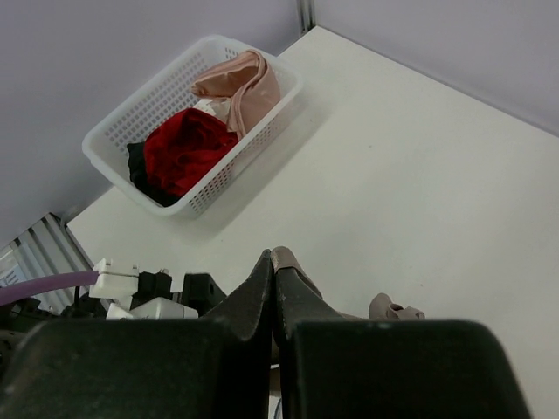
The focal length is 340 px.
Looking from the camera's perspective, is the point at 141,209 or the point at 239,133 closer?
the point at 239,133

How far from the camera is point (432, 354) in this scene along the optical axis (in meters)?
0.032

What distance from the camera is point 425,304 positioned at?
0.475 metres

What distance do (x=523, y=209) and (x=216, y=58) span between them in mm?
621

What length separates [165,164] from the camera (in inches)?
21.05

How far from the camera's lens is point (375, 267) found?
0.512 meters

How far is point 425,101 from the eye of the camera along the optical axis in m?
0.646

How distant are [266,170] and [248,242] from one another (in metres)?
0.145

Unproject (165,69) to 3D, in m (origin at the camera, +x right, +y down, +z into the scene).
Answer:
(-0.217, -0.272, 0.654)

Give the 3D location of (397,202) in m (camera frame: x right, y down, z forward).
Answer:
(0.196, -0.012, 0.556)

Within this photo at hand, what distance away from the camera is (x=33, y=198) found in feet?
2.103

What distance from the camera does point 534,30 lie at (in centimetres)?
50.0

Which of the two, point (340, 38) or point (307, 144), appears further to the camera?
point (340, 38)

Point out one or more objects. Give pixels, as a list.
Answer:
- bra (390, 308)

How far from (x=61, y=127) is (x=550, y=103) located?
832mm

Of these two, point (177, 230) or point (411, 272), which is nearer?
point (411, 272)

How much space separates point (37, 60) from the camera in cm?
51.7

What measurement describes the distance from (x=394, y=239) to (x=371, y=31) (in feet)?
1.536
